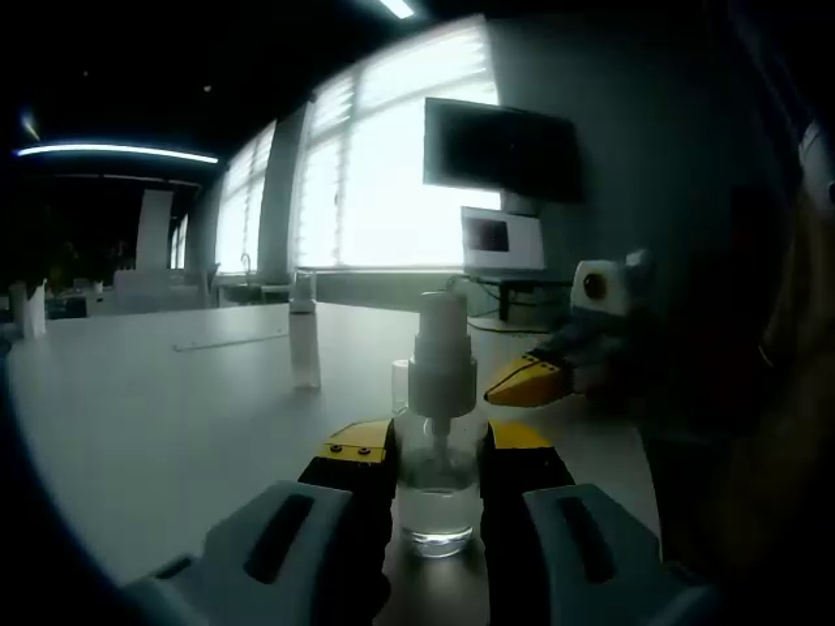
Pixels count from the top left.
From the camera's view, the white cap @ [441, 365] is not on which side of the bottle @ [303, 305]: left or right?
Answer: left
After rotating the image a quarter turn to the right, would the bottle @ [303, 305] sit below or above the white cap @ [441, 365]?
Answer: above
